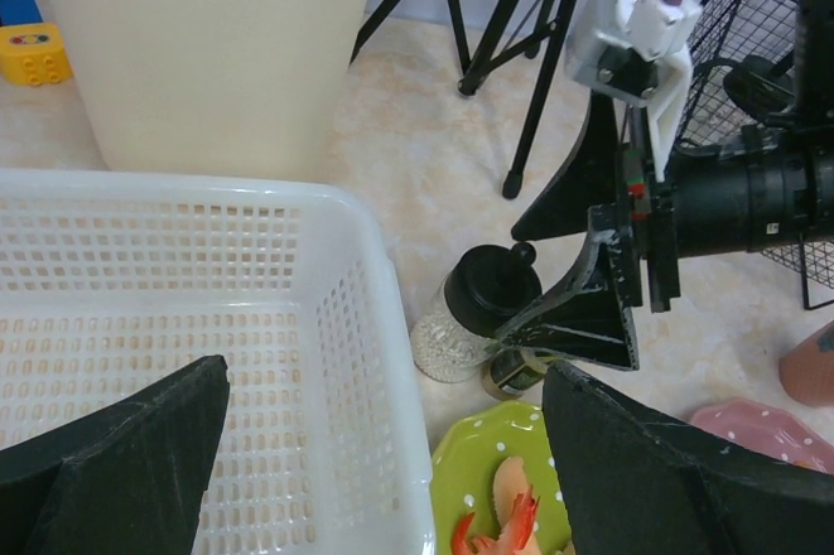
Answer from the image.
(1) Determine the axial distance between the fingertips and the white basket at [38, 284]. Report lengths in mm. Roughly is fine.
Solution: 168
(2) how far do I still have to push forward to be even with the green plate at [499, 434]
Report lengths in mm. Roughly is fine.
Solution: 112
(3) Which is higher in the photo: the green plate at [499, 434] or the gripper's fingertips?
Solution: the gripper's fingertips
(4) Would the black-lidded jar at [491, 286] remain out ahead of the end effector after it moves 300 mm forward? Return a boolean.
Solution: false
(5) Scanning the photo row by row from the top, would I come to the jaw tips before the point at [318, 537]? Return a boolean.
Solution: true
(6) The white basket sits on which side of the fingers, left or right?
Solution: left
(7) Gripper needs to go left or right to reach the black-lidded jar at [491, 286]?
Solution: right
